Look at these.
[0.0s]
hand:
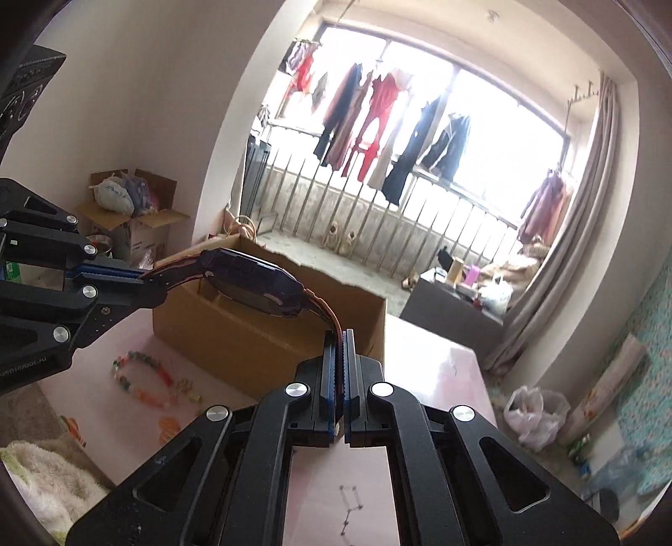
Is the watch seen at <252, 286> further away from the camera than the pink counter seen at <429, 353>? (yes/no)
no
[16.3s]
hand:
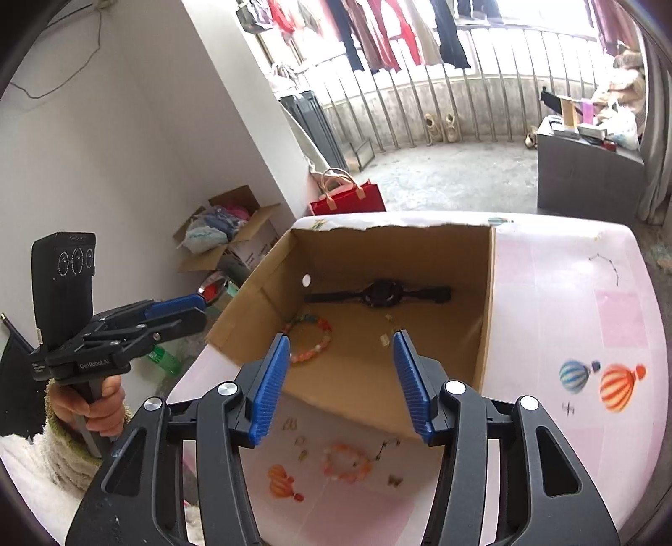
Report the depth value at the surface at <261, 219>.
around 111.0 centimeters
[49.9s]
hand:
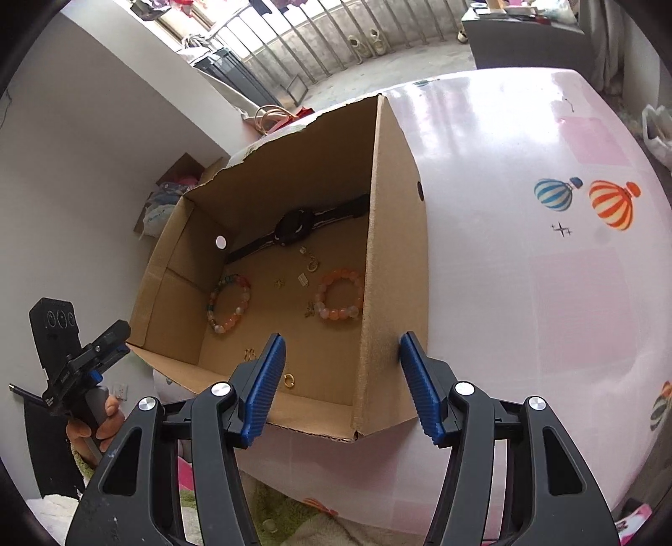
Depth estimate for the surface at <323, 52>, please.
around 153.4 centimeters
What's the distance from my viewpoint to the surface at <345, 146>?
around 20.0 centimeters
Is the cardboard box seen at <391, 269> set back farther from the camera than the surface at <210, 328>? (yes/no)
no
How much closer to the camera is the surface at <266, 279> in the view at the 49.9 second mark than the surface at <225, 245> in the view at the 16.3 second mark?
79.2 centimeters
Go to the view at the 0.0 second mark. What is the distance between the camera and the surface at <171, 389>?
around 23.3 centimeters
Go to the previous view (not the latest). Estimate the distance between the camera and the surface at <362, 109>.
around 209.8 centimeters
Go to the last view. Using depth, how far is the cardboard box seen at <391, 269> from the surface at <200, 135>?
around 118.3 centimeters
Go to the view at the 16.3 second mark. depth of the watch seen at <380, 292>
around 34.5 centimeters
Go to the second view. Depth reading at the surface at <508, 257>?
around 32.7 centimeters
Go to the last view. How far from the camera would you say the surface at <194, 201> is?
around 28.5 centimeters
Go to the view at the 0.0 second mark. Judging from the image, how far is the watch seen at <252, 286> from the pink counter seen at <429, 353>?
around 52.2 centimeters
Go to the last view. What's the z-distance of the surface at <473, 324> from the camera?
around 15.7 centimeters
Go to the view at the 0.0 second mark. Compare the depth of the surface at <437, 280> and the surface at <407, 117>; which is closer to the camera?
the surface at <437, 280>
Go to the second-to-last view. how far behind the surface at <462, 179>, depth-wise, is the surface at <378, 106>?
around 48.3 centimeters
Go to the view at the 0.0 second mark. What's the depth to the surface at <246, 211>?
around 187.1 centimeters
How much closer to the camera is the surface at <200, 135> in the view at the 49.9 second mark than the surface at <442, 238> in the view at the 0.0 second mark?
164.7 centimeters
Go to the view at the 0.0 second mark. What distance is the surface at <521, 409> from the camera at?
around 102.1 centimeters
